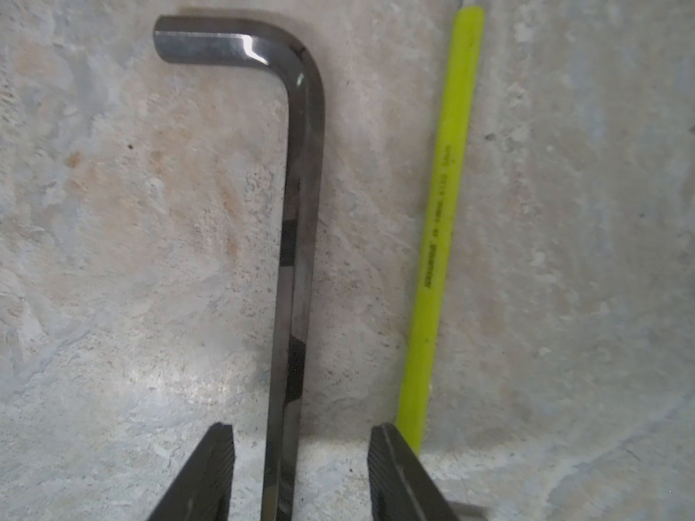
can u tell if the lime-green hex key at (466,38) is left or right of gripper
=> right
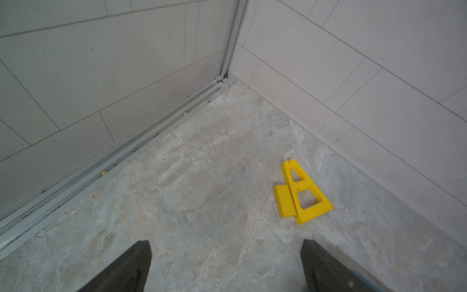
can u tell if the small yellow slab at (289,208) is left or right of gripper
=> right
